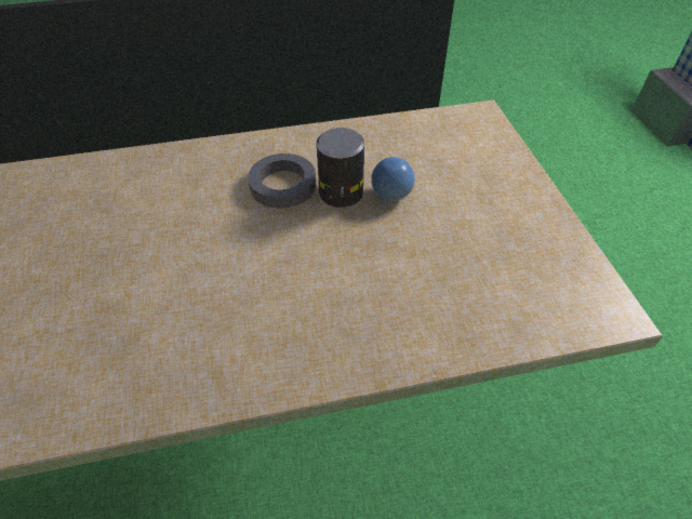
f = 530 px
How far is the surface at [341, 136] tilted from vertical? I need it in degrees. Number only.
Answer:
90
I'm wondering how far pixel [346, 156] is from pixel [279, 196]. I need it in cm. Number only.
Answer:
13.7
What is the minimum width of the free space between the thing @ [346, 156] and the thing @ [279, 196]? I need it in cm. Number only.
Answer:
0.9
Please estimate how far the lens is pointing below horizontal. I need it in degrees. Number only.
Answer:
49
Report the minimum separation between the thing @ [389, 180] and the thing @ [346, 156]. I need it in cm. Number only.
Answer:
1.2
